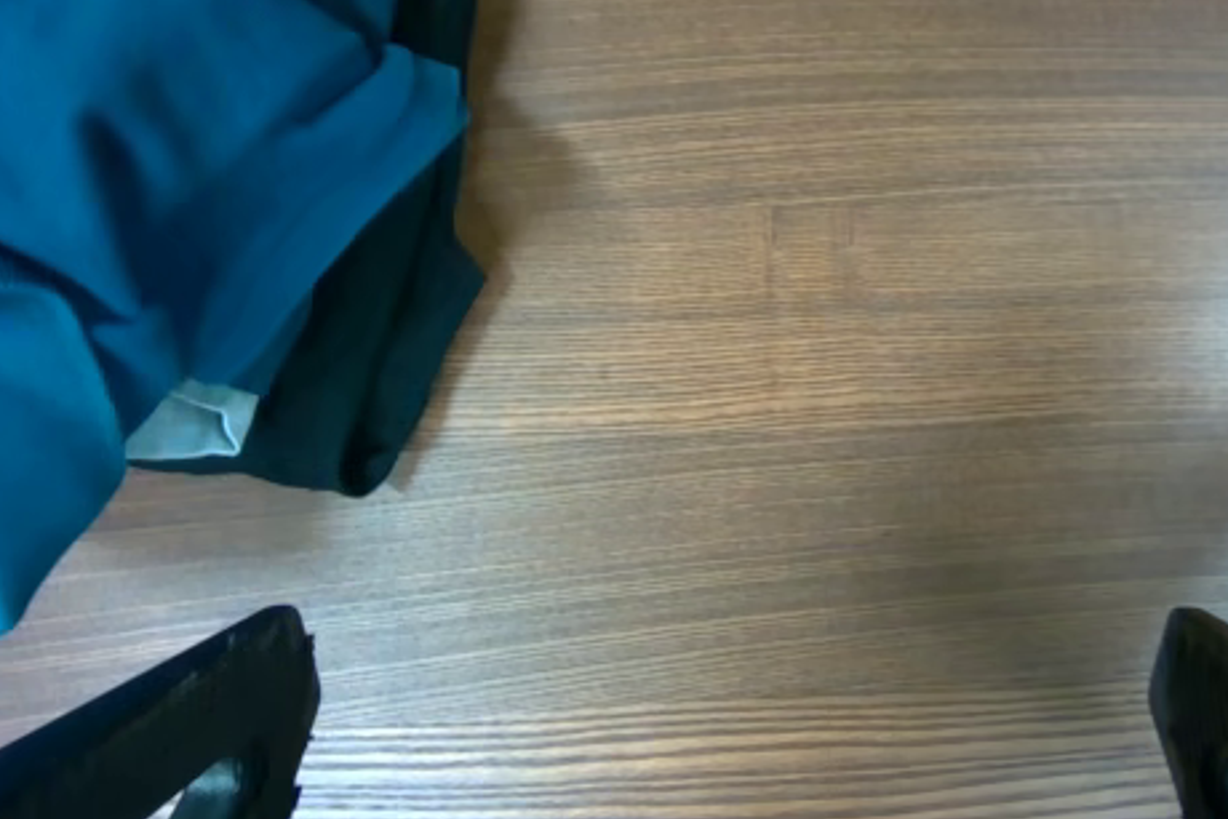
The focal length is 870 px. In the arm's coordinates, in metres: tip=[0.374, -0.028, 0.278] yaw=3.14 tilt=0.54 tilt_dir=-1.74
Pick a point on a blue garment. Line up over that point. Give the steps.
Blue garment: at (161, 129)
Spot straight below the gripper: (672, 469)
Gap right in the image ~ -0.139 m
Gap up in the image ~ 0.099 m
Image right, in the arm's axes = (cos(yaw), sin(yaw)) = (cos(3.14), sin(3.14)) = (-1.000, 0.002)
Image up, in the arm's axes = (-sin(yaw), cos(yaw)) = (-0.002, -1.000)
Move = gap right * image right + gap up * image up = -0.139 * (-1.000, 0.002) + 0.099 * (-0.002, -1.000) = (0.139, -0.099) m
Target = tip + move = (0.374, -0.028) + (0.139, -0.099) = (0.513, -0.127) m
Distance to move = sqrt(0.139**2 + (-0.099)**2) = 0.171 m
Already lined up (within 0.02 m)? 0.171 >= 0.02, so no
